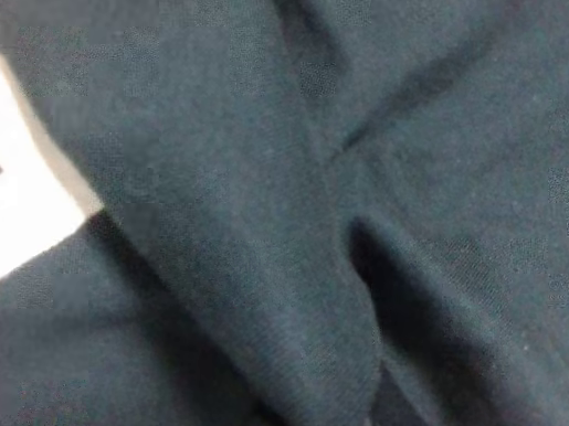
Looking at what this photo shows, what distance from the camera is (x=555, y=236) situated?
17.3cm

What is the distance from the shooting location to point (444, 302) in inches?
5.86

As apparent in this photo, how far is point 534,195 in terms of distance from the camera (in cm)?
17.1

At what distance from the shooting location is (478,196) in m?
0.164

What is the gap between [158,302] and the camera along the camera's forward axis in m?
0.135

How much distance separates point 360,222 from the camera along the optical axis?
148 millimetres

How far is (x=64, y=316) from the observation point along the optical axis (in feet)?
0.436
